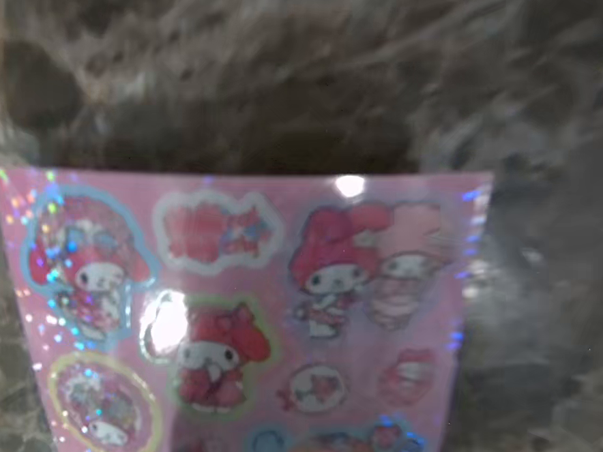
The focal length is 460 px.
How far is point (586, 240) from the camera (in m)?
0.087
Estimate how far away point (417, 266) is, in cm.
8.7
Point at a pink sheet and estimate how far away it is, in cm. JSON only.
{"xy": [249, 295], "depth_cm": 9.0}
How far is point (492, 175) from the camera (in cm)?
8.4
